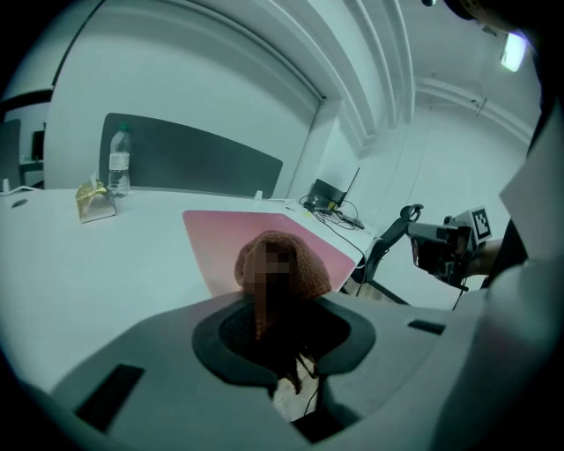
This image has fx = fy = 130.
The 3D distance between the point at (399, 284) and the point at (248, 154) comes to 89.4 in.
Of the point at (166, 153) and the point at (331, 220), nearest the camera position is the point at (166, 153).
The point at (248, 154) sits 21.9 in from the camera.
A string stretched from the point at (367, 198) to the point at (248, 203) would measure 69.4 in.
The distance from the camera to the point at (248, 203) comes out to 24.1 in.
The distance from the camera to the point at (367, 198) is 66.2 in.
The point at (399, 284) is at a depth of 54.3 in.
